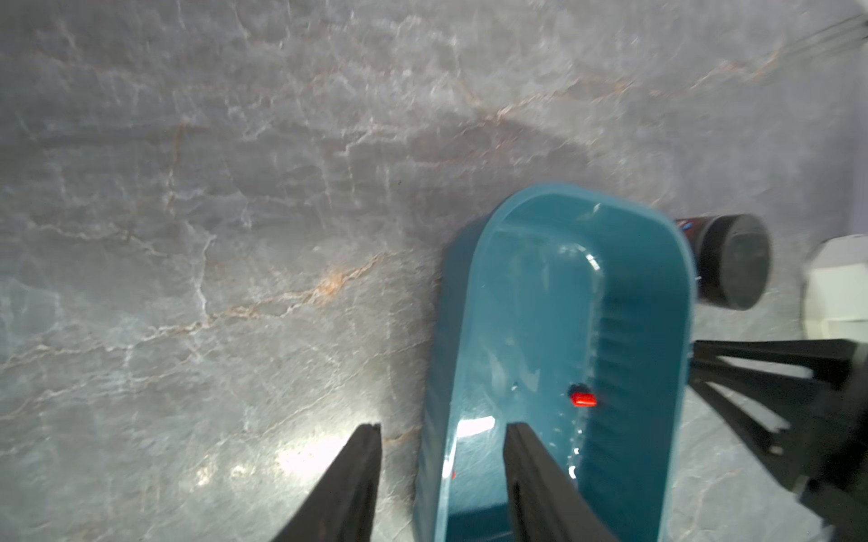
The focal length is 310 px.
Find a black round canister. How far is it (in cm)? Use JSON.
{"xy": [733, 260], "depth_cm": 22.4}
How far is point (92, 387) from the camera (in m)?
0.143
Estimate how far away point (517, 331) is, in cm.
22.6
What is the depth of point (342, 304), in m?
0.182
